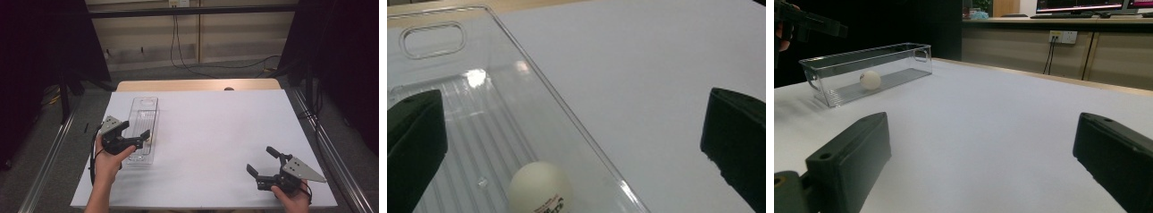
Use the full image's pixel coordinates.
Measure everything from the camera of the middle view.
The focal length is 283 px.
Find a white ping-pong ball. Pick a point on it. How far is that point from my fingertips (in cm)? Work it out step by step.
Where the fingertips would meet: pixel (569, 101), depth ≈ 11.4 cm
White ping-pong ball: pixel (540, 195), depth ≈ 16.2 cm
Forward = object depth - fingertip depth = 16.2 - 11.4 = 4.8 cm
Right of the fingertips ≈ -1.2 cm
Down from the fingertips ≈ 5.7 cm
Straight-line distance = √(forward² + right² + down²) = √(4.8² + (-1.2)² + 5.7²) = 7.5 cm
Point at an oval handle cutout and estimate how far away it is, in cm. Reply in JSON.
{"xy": [433, 39], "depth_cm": 25.1}
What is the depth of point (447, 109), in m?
0.254
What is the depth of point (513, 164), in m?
0.221
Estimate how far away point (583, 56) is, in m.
0.343
